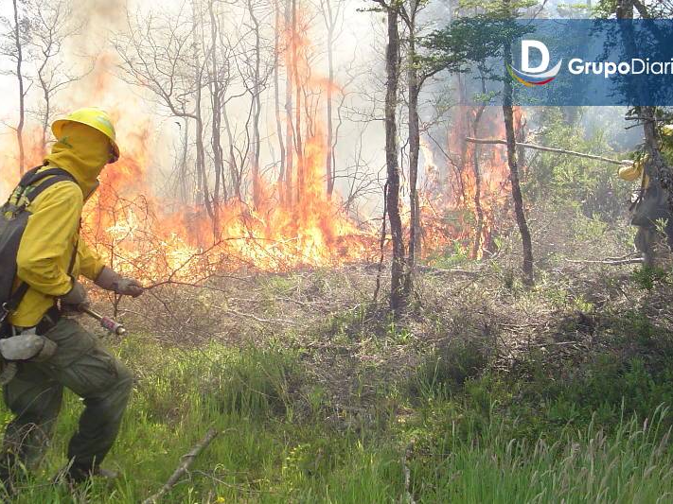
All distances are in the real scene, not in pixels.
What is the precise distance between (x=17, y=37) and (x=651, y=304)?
10098mm

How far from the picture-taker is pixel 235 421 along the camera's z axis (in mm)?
4044

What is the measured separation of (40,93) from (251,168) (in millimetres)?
7653

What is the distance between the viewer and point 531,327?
5512mm

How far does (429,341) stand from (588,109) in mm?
17006

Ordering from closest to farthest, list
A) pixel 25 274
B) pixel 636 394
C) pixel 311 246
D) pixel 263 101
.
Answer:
pixel 25 274, pixel 636 394, pixel 311 246, pixel 263 101

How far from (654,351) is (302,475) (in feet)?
10.2

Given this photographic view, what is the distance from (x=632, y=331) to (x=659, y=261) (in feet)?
10.6

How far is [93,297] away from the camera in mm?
6347

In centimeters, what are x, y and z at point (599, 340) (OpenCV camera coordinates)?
(229, 78, 482)

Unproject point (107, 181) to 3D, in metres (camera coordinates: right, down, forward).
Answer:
(-3.79, -1.17, 8.78)

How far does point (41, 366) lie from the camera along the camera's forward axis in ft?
9.06

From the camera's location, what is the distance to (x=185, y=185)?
1971cm

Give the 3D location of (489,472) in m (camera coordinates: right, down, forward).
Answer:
(0.71, 1.02, 2.54)

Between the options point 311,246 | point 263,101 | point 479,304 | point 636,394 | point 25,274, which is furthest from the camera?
point 263,101

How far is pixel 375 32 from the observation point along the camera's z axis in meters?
19.8

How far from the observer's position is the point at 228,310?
6347 millimetres

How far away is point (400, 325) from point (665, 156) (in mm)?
3088

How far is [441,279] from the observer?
884 centimetres

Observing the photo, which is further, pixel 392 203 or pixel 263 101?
pixel 263 101

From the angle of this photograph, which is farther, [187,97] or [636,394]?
[187,97]

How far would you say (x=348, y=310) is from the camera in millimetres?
6811

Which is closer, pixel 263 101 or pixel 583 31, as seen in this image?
pixel 583 31
